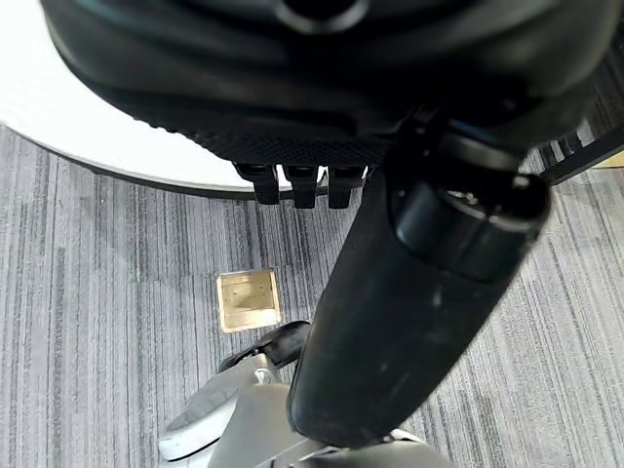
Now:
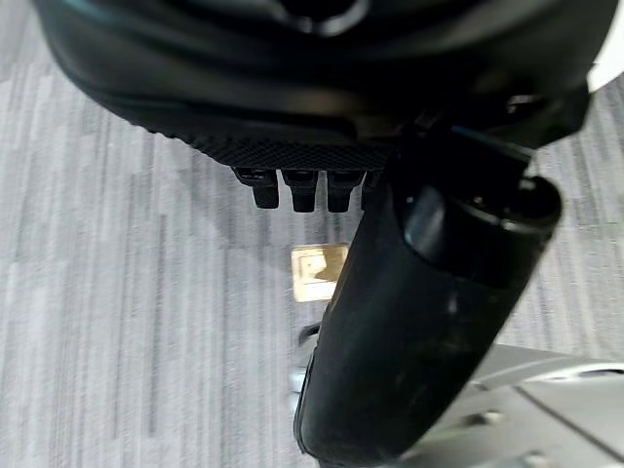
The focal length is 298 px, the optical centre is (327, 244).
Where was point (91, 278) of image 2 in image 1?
out of view
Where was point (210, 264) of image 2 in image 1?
[119, 300]
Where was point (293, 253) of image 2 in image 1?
[217, 281]
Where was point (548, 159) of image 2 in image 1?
hidden
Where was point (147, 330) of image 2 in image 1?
[45, 381]
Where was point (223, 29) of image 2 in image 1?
on the gripper
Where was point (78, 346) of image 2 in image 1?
out of view
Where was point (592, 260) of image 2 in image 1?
hidden
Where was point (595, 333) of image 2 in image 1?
[500, 335]
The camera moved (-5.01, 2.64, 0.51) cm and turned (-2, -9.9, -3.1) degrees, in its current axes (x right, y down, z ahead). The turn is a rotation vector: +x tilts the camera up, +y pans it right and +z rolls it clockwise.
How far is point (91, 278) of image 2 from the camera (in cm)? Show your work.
In image 1: out of view, so can't triangulate
Estimated depth ≈ 63.1 cm
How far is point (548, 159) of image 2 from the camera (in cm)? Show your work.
In image 1: hidden, so can't triangulate
Estimated depth ≈ 68.1 cm
